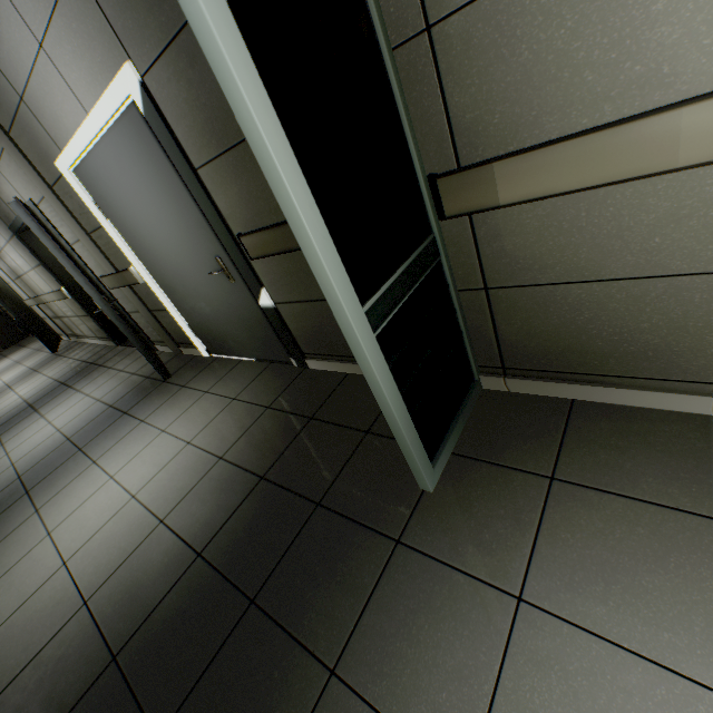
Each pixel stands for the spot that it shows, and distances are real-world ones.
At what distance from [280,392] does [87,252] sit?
321 cm

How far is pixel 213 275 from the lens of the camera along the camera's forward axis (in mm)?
2922

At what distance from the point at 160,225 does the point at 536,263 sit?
109 inches

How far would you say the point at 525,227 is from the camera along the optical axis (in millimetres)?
1396

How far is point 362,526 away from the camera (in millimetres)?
1671

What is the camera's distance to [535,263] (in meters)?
1.46

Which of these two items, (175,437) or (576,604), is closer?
(576,604)

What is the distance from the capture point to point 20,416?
525 cm

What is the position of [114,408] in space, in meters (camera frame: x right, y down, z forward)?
(-2.76, 0.59, 4.05)

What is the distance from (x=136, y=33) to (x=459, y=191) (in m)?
1.85

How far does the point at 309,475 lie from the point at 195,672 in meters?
0.94

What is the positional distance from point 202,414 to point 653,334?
311 cm

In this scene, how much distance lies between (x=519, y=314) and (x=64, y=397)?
6134mm

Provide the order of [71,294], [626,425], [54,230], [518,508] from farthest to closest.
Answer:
[71,294] > [54,230] > [626,425] > [518,508]

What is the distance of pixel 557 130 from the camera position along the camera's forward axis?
115 cm

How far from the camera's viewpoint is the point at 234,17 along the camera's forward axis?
0.84 m

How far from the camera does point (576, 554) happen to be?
4.13 ft

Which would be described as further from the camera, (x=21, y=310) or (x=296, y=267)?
(x=21, y=310)

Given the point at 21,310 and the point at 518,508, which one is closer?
the point at 518,508

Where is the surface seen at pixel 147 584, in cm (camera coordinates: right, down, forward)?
(-111, 121, 189)

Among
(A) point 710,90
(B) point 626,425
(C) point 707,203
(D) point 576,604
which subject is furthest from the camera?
(B) point 626,425

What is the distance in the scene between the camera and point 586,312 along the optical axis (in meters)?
1.48

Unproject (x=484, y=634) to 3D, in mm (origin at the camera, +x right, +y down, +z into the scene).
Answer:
(424, 924, 1185)
